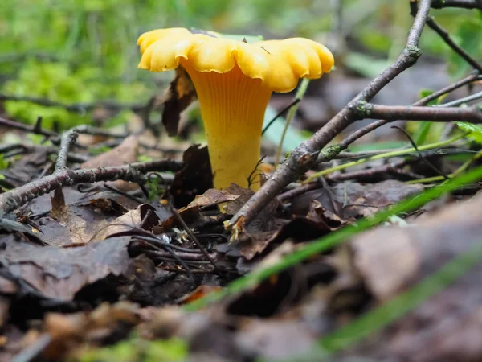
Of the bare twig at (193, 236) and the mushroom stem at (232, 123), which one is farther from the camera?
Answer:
mushroom stem
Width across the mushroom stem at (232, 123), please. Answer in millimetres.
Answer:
16
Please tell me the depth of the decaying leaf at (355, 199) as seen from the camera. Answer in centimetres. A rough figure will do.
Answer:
20
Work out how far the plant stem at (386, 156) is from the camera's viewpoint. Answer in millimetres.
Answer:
208
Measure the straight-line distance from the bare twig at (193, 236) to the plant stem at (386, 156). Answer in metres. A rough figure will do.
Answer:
0.07
